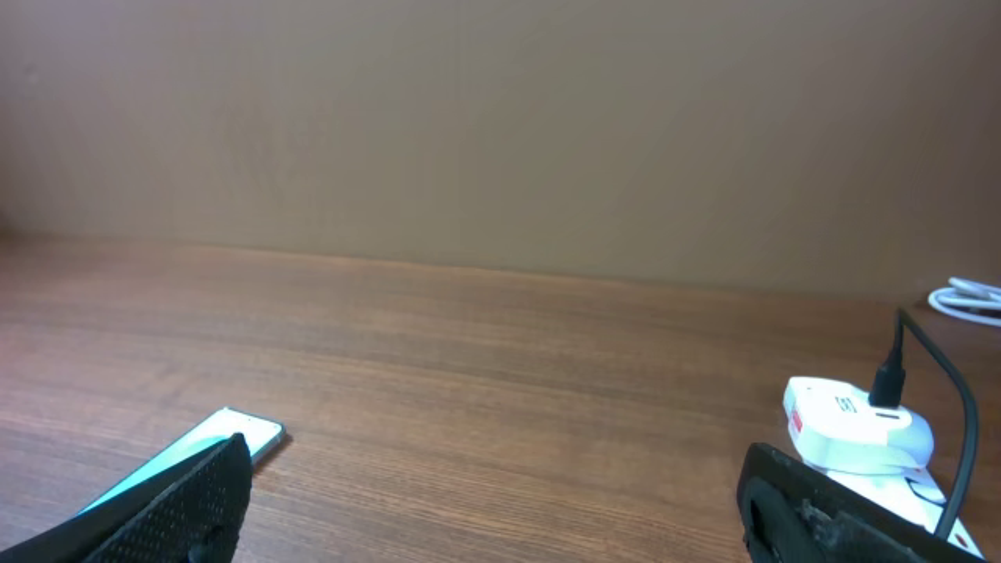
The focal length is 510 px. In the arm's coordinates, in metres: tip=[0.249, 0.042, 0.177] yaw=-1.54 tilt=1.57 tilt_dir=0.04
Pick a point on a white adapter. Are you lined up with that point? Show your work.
White adapter: at (861, 438)
Spot straight below the gripper: below the picture
Gap right in the picture ≈ 0.208 m
Gap up in the picture ≈ 0.157 m
Picture right, in the arm's axes = (cos(yaw), sin(yaw)) = (cos(-1.54), sin(-1.54)) = (0.031, -1.000)
Picture up, in the arm's axes = (-sin(yaw), cos(yaw)) = (1.000, 0.031)
Move = gap right * picture right + gap up * picture up = 0.208 * (0.031, -1.000) + 0.157 * (1.000, 0.031) = (0.163, -0.203) m
New position = tip + move = (0.249, 0.042) + (0.163, -0.203) = (0.412, -0.161) m
Distance to move = sqrt(0.163^2 + (-0.203)^2) = 0.260 m
Lined up (within 0.02 m)? 0.260 >= 0.02, so no
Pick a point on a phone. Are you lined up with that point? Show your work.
Phone: at (227, 421)
Spot straight below the gripper: below the picture
Gap right in the picture ≈ -0.209 m
Gap up in the picture ≈ 0.230 m
Picture right, in the arm's axes = (cos(yaw), sin(yaw)) = (cos(-1.54), sin(-1.54)) = (0.031, -1.000)
Picture up, in the arm's axes = (-sin(yaw), cos(yaw)) = (1.000, 0.031)
Move = gap right * picture right + gap up * picture up = -0.209 * (0.031, -1.000) + 0.230 * (1.000, 0.031) = (0.224, 0.216) m
New position = tip + move = (0.249, 0.042) + (0.224, 0.216) = (0.473, 0.258) m
Distance to move = sqrt(0.224^2 + 0.216^2) = 0.311 m
Lined up (within 0.02 m)? 0.311 >= 0.02, so no
